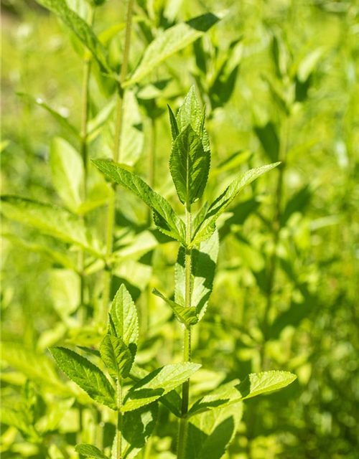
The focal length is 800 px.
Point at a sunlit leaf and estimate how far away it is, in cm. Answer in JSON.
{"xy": [158, 384], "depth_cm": 46.1}
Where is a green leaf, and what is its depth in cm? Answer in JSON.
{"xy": [243, 389], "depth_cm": 46.2}
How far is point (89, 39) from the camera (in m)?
0.561
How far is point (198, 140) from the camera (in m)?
0.439
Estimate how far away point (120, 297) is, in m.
0.464
